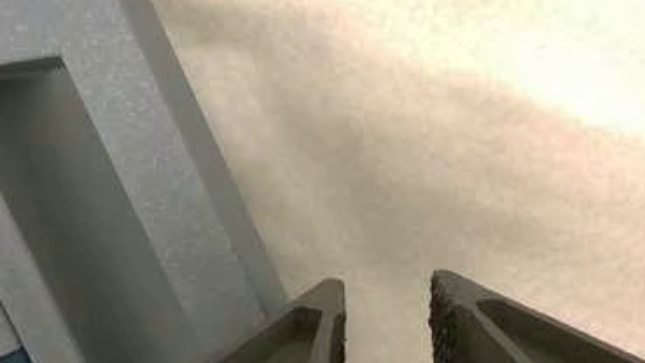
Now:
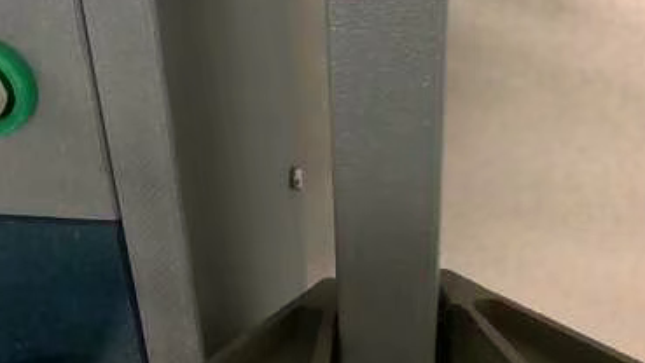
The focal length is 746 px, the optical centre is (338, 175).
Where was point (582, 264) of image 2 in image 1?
out of view
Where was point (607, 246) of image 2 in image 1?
out of view
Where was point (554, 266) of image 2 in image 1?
out of view
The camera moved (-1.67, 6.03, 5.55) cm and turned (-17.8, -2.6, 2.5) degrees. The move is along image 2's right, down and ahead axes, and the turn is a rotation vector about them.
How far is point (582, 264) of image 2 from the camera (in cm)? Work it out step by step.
Match in image 1: out of view, so can't triangulate
Depth by eye ~ 23.5 cm
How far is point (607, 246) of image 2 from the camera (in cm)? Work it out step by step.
Match in image 1: out of view, so can't triangulate
Depth by eye ~ 23.1 cm
